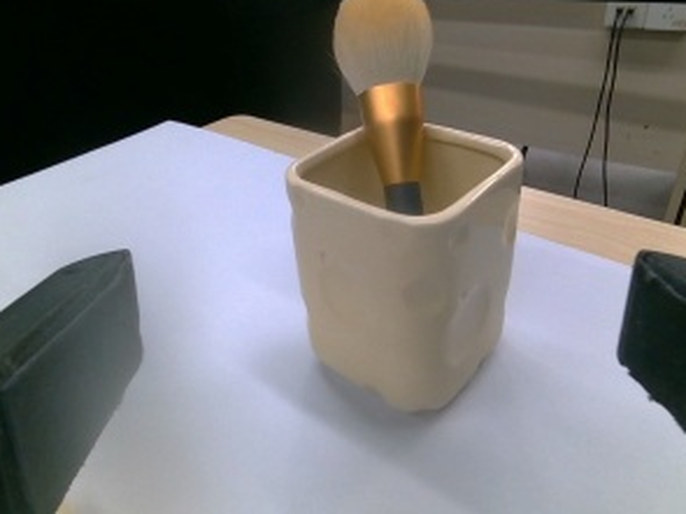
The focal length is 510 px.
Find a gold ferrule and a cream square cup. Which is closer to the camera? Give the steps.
Gold ferrule: pixel (391, 101), depth ≈ 22.8 cm
Cream square cup: pixel (405, 275), depth ≈ 18.4 cm
Compare the depths: 18.4 < 22.8
Closer: cream square cup
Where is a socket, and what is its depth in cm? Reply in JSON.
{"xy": [638, 19], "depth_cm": 113.2}
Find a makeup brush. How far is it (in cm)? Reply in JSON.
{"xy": [384, 38], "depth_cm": 22.2}
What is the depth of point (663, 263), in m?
0.075
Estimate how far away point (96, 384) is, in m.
0.074
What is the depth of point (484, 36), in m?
1.373
